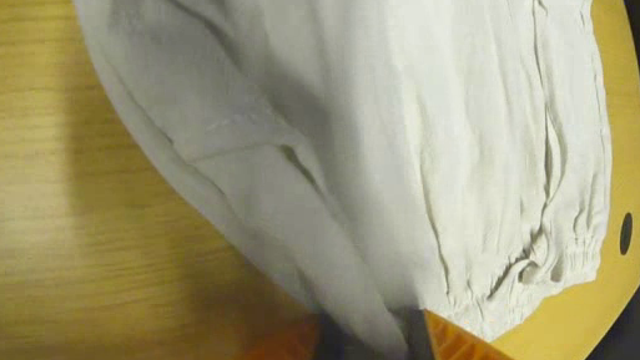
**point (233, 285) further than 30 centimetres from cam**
No

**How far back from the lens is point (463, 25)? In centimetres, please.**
17.0 centimetres

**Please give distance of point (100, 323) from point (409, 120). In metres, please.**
0.139 metres

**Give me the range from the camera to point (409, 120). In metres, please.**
0.151 metres

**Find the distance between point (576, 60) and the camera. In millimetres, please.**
245 millimetres

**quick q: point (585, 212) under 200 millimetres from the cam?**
No

